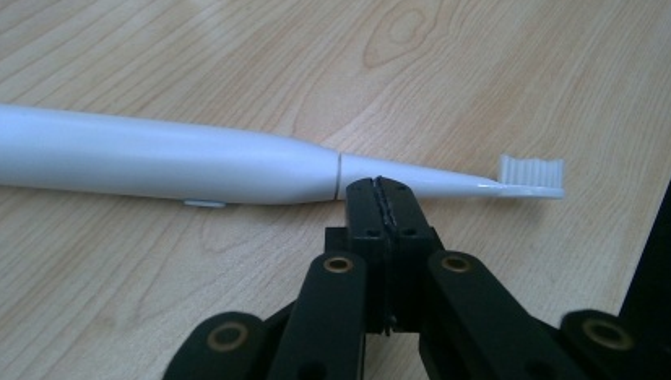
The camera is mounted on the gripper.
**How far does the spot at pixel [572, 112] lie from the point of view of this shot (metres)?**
0.155 metres

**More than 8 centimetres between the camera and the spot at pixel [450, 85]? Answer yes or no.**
yes

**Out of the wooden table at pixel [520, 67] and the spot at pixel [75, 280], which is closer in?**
the spot at pixel [75, 280]

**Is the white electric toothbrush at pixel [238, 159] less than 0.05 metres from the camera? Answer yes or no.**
no

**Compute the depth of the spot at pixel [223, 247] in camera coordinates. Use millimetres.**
118 millimetres

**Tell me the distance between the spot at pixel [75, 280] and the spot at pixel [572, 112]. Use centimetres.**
20.2 centimetres

